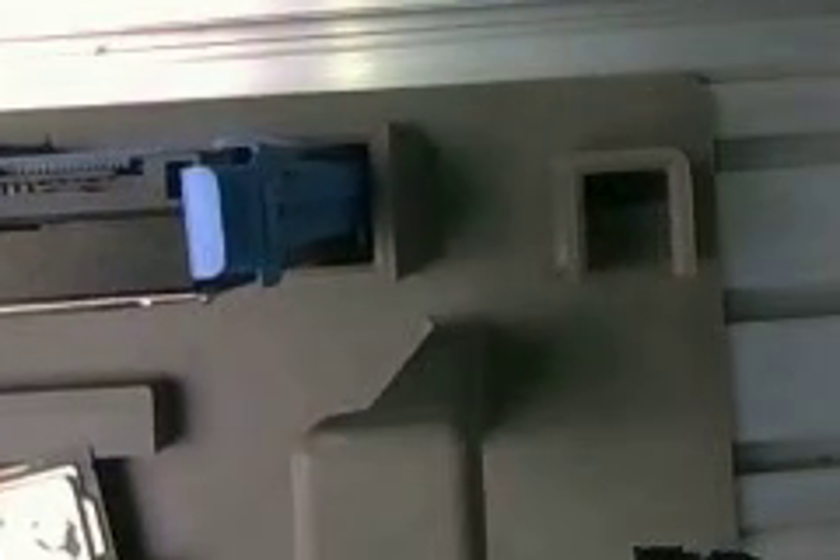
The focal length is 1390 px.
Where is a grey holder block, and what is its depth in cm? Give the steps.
Pixel: (390, 481)
Endpoints: (292, 470), (481, 470)
Apparent span = 481 − 292 = 189 px
True span ≈ 3.0 cm
Depth = focal length × true span ÷ apparent span = 1390 × 3.0 ÷ 189 = 22.1 cm
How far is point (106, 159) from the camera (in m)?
0.210
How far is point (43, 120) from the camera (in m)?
0.361
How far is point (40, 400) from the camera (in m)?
0.343
